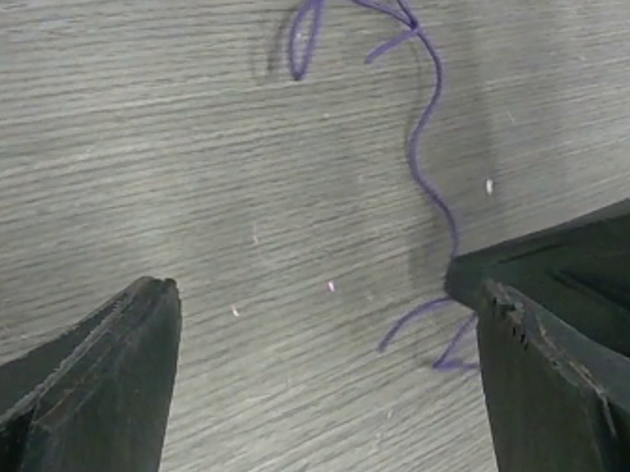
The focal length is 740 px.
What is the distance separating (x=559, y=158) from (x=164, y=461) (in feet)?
0.63

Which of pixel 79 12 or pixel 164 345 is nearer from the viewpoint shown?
pixel 164 345

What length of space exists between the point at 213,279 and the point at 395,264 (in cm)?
6.7

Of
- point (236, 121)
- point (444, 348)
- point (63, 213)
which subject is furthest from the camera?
point (444, 348)

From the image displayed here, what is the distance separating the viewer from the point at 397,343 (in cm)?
24.8

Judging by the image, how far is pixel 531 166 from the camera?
11.26 inches

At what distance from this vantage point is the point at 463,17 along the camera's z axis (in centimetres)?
26.4

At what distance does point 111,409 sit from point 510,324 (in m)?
0.06

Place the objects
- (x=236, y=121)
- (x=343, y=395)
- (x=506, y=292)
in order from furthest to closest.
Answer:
1. (x=343, y=395)
2. (x=236, y=121)
3. (x=506, y=292)

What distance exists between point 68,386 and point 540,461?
0.07 metres

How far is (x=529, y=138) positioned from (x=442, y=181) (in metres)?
0.05

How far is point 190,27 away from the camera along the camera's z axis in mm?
203

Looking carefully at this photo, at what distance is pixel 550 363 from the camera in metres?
0.10

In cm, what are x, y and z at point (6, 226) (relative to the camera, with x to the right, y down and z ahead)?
(-7.3, -0.2, 17.7)

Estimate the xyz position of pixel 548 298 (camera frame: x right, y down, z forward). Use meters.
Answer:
(0.070, 0.018, 0.218)

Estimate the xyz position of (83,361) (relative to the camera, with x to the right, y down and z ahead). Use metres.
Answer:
(-0.031, 0.017, 0.101)

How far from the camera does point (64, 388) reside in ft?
0.30

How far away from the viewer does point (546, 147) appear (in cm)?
29.1

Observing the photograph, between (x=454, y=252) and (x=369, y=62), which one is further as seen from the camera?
(x=454, y=252)

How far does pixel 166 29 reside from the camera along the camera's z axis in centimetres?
20.0

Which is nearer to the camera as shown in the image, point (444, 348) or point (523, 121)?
point (444, 348)

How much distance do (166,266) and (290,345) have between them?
4.7 cm

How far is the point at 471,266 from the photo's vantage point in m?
0.23
